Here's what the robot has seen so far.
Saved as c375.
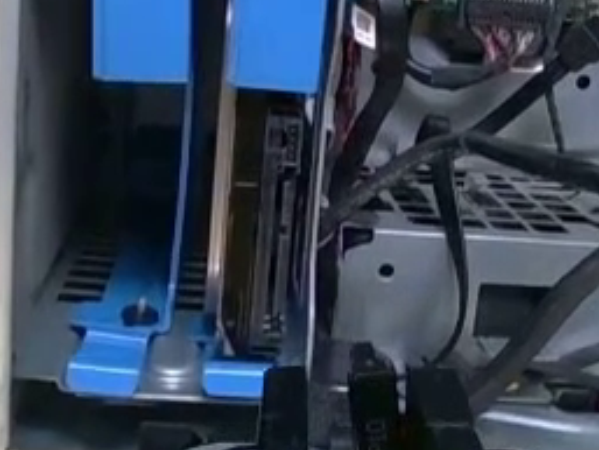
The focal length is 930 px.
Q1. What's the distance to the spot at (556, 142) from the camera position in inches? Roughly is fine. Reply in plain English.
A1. Roughly 13 inches.

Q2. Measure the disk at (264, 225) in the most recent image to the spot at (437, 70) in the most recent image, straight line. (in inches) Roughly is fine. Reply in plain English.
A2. Close to 6 inches.

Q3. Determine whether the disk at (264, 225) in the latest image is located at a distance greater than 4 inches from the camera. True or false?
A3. true

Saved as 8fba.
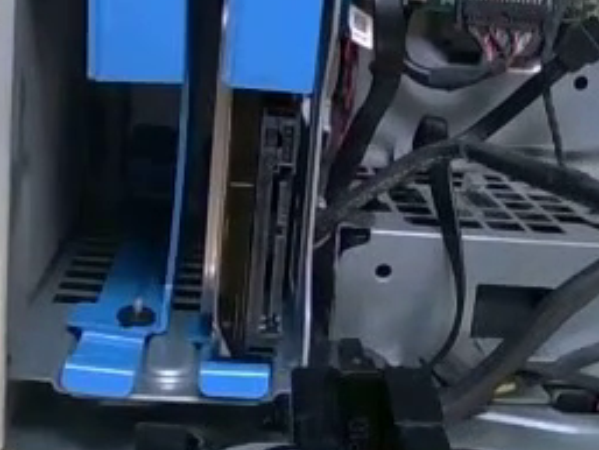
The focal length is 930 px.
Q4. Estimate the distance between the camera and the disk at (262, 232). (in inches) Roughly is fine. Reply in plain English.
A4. That's 9 inches.

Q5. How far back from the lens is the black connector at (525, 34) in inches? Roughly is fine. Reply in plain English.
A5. It's about 13 inches away.

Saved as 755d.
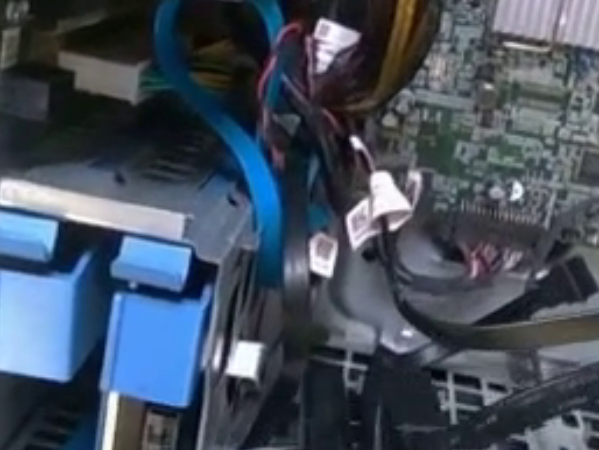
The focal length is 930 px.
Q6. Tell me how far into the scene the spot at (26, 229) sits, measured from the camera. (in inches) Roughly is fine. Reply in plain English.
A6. It's 8 inches away.

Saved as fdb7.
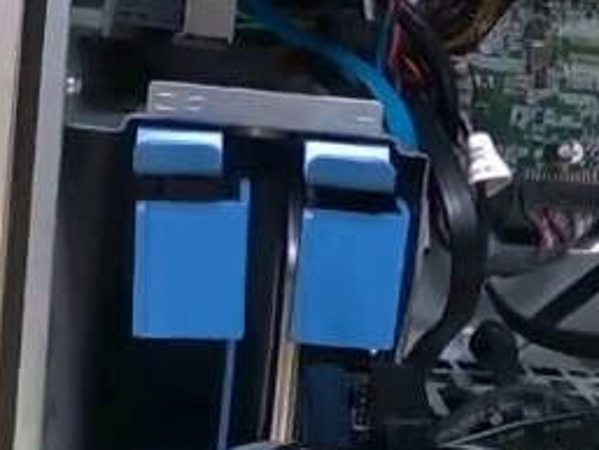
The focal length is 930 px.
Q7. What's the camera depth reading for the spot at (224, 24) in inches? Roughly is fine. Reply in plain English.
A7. The spot at (224, 24) sits about 9 inches away.

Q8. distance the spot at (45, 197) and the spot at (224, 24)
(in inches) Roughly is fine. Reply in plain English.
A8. Just about 3 inches.

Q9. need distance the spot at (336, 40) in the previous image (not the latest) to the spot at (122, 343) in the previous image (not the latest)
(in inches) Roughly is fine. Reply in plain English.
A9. They're about 5 inches apart.

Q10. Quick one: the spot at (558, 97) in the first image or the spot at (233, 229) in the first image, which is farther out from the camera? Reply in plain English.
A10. The farther one is the spot at (558, 97) in the first image.

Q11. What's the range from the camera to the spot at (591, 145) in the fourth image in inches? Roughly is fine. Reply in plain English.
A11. Roughly 12 inches from the viewpoint.

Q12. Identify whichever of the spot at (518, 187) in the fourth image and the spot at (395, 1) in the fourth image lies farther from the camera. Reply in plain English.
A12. That would be the spot at (518, 187) in the fourth image.

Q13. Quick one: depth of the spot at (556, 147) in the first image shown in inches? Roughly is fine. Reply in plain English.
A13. It's about 14 inches away.

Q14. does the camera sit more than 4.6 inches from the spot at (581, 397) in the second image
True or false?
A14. true

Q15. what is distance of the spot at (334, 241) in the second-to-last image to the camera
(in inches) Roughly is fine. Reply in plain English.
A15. 10 inches, roughly.

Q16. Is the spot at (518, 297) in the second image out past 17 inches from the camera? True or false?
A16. false

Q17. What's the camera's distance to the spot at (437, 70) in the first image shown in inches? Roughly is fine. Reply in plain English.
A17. About 13 inches from the camera.

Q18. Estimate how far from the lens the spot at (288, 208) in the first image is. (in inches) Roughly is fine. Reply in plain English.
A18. It's 9 inches away.

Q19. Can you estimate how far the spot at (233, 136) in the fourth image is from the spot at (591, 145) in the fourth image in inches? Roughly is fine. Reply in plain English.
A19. roughly 7 inches

